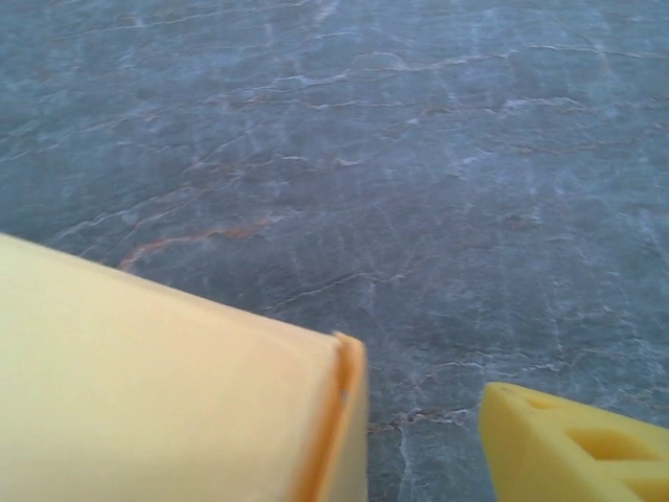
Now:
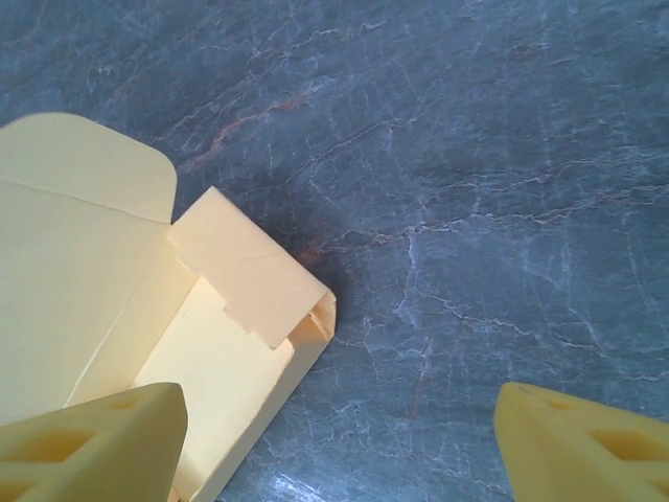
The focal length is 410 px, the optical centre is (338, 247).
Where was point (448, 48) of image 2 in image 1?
[437, 203]
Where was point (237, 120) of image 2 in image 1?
[162, 240]
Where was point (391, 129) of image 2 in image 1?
[373, 283]
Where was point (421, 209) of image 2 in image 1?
[415, 391]
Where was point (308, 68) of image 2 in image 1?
[267, 194]
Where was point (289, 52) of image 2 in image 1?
[242, 171]
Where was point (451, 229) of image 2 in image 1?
[454, 421]
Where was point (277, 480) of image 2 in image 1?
out of view
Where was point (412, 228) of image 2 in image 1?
[404, 415]
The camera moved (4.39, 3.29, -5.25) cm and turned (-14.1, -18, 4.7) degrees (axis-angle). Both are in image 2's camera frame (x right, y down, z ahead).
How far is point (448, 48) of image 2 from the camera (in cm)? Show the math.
In image 1: (437, 203)
Lens distortion: small
Corrected for the turn = (437, 203) rotated by (14.1, 18, -4.7) degrees = (594, 64)
Shift in x = 594 - 448 = 146 px
Pixels from centre = 594 - 338 = 256 px
Depth = (focal length * move right - pixels from centre * move ahead) / shift = (410 * 4.39 - 256 * (-5.25)) / 146 = (1799.9 - (-1344)) / 146 = 3143.9 / 146 = 21.5 cm
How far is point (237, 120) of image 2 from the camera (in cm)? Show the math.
In image 1: (162, 240)
Lens distortion: small
Corrected for the turn = (162, 240) rotated by (14.1, 18, -4.7) degrees = (294, 149)
Shift in x = 294 - 237 = 57 px
Pixels from centre = 294 - 338 = -44 px
Depth = (focal length * move right - pixels from centre * move ahead) / shift = (410 * 4.39 - (-44) * (-5.25)) / 57 = (1799.9 - 231) / 57 = 1568.9 / 57 = 27.5 cm
